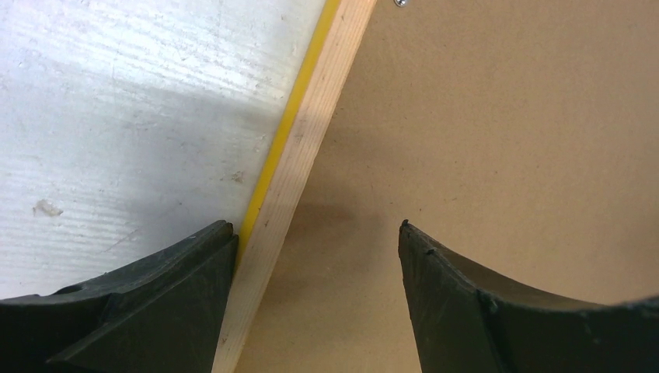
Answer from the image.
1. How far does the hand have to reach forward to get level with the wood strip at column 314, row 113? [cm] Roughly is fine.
4 centimeters forward.
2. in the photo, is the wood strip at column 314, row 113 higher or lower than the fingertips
Higher.
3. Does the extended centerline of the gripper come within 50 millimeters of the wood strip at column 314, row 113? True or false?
true
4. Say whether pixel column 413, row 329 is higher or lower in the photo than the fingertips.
Lower.
